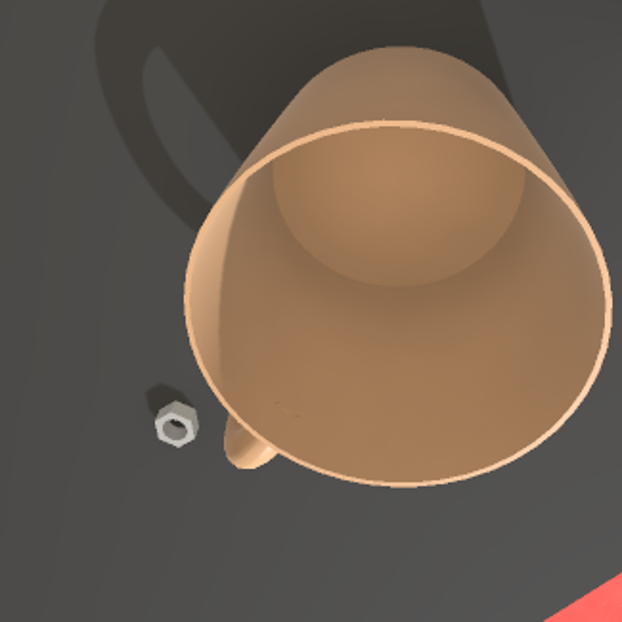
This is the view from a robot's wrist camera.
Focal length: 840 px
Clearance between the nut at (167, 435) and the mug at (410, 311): 4.8cm
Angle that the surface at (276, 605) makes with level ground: 0 degrees
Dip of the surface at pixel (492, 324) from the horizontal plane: 86 degrees
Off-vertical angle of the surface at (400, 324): 4 degrees
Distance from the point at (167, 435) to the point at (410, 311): 10.0cm
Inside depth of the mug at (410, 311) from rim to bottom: 8.0cm
